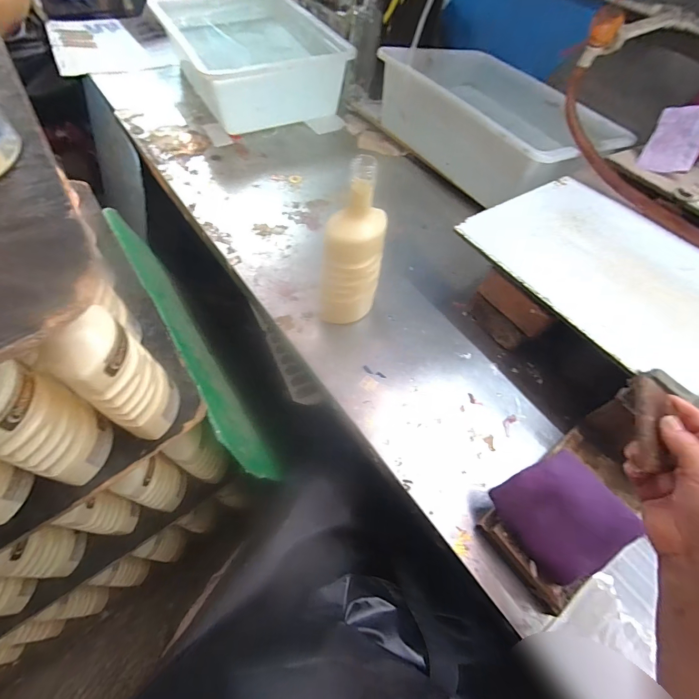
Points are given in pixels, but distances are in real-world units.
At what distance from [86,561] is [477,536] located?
653 millimetres

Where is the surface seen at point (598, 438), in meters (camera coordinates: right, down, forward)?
(0.343, 0.123, 0.498)

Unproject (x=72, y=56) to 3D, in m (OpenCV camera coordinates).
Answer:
(-0.774, -0.821, 1.010)

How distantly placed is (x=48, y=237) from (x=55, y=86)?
1.370 metres

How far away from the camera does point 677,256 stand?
23.84 inches

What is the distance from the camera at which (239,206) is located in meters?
0.754

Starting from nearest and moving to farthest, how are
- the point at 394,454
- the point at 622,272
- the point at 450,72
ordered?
the point at 394,454
the point at 622,272
the point at 450,72

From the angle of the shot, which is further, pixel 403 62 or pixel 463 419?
pixel 403 62

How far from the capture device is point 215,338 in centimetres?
117.6

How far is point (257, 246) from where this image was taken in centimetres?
68.5

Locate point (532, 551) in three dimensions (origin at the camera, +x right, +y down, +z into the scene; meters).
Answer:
(0.204, 0.225, 0.402)

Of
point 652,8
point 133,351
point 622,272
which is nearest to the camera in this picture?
point 133,351

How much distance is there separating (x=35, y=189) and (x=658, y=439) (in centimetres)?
57.5

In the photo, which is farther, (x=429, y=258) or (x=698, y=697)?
(x=429, y=258)

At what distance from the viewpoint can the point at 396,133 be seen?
34.72 inches

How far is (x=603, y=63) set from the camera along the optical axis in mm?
817

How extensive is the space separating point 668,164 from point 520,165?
31.8cm

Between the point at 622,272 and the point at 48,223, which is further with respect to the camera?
the point at 622,272

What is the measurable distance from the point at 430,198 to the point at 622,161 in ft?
1.210

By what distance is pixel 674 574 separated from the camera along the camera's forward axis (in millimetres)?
285

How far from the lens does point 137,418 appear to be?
415mm

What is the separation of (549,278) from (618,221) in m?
0.232

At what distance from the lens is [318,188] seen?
0.796 meters
